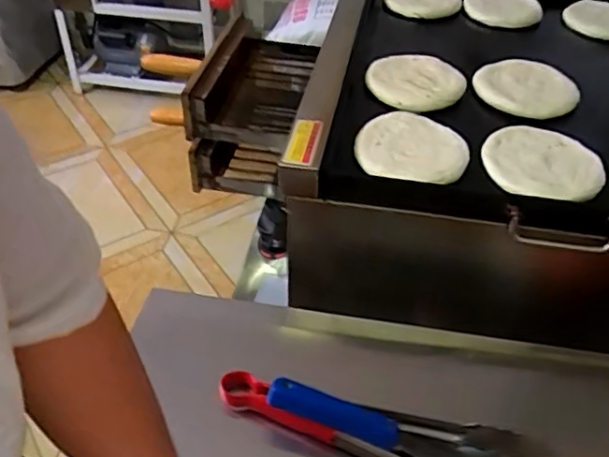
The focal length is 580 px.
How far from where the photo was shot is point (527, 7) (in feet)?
3.090

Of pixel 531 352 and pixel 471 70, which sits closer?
pixel 531 352

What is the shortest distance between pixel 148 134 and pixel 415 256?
1537 millimetres

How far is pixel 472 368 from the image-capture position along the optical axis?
2.393 feet

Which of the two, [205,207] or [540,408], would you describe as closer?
[540,408]

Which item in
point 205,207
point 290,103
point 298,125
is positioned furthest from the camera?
point 205,207

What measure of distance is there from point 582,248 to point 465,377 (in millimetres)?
231

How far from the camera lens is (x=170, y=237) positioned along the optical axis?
67.80 inches

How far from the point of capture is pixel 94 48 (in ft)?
7.323

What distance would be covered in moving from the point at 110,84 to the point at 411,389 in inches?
73.47

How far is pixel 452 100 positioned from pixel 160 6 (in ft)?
5.242

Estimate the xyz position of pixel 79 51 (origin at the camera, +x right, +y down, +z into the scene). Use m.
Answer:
(-0.877, -0.689, 2.273)

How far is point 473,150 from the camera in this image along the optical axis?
685mm

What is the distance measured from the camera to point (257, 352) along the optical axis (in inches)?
26.40

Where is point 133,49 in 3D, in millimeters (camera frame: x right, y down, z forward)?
(-648, -679, 2212)

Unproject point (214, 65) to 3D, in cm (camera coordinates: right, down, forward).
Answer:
(-12.7, -23.2, 82.7)

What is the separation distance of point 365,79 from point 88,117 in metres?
1.732

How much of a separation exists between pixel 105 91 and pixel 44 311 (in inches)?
83.20

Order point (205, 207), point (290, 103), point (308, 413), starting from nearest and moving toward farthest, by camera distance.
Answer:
point (308, 413) < point (290, 103) < point (205, 207)

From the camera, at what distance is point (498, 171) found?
0.639 meters

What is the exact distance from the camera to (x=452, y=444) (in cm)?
53.5

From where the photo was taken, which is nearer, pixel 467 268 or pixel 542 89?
pixel 467 268

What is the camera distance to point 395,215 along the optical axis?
24.43 inches
